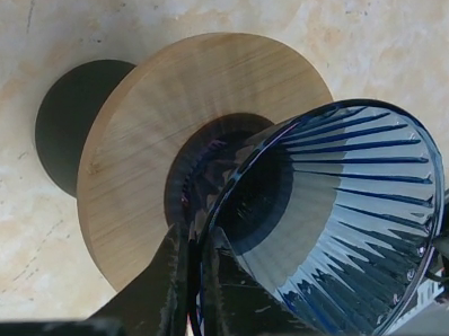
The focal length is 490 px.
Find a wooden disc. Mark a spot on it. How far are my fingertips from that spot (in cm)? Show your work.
Where the fingertips would meet: at (197, 238), depth ≈ 14.9 cm
Wooden disc: at (218, 76), depth ≈ 17.7 cm
Ahead = object depth - fingertip depth = 17.7 - 14.9 = 2.8 cm
Right of the fingertips ≈ 0.8 cm
Down from the fingertips ≈ -5.5 cm
Total distance = sqrt(ahead^2 + right^2 + down^2) = sqrt(2.8^2 + 0.8^2 + (-5.5)^2) = 6.2 cm
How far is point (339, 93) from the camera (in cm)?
40.7
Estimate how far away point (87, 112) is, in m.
0.291
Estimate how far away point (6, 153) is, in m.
0.288
